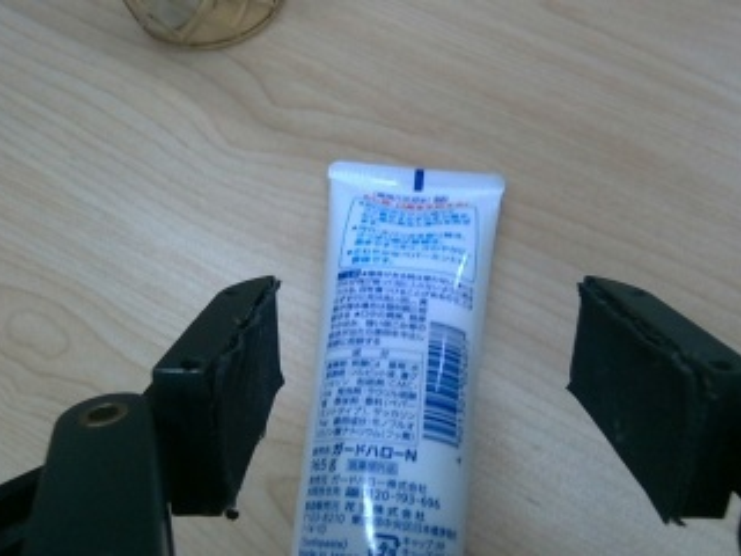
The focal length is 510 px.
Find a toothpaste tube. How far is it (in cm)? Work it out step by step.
Position in the image: (404, 371)
Opposite edges: (317, 357), (471, 372)
Size in the image = sqrt((471 - 317)^2 + (372 - 357)^2) = 155 px
Physical size ≈ 4.1 cm
Depth = focal length * physical size / size in the image = 510 * 4.1 / 155 = 13.5 cm
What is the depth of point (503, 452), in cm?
14.8
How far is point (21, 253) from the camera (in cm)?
17.9
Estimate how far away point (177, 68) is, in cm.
21.3
